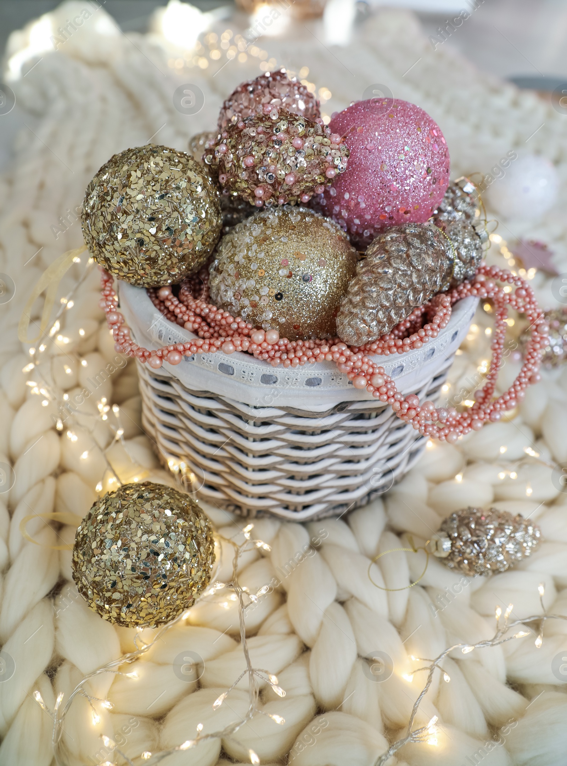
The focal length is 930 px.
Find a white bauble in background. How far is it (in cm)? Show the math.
Location: (525, 188)
Edges: (494, 208), (555, 169)
Apparent span = sqrt((555 - 494)^2 + (208 - 169)^2) = 72 px
Physical span ≈ 6.2 cm
Depth = focal length * physical span / apparent span = 930 * 6.2 / 72 = 80.1 cm
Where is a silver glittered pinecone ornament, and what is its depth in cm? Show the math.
Location: (412, 268)
Edges: (338, 334), (476, 208)
Apparent span = sqrt((476 - 338)^2 + (334 - 208)^2) = 187 px
Physical span ≈ 10.1 cm
Depth = focal length * physical span / apparent span = 930 * 10.1 / 187 = 50.2 cm
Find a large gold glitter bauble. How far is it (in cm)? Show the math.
Location: (285, 271)
Edges: (211, 268), (352, 276)
Apparent span = sqrt((352 - 211)^2 + (276 - 268)^2) = 141 px
Physical span ≈ 7.8 cm
Depth = focal length * physical span / apparent span = 930 * 7.8 / 141 = 51.4 cm
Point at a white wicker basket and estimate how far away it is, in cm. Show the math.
Location: (282, 421)
Edges: (144, 408), (424, 439)
Apparent span = sqrt((424 - 144)^2 + (439 - 408)^2) = 282 px
Physical span ≈ 16.0 cm
Depth = focal length * physical span / apparent span = 930 * 16.0 / 282 = 52.8 cm
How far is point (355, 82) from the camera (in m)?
0.940
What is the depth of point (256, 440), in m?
0.518
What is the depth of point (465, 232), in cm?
55.3
